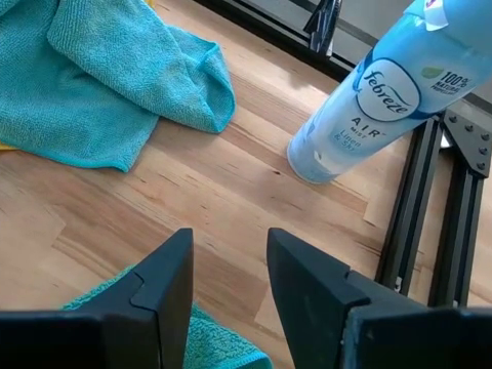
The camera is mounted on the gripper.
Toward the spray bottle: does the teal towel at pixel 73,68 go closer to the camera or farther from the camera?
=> closer
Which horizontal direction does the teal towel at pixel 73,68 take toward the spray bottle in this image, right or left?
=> right
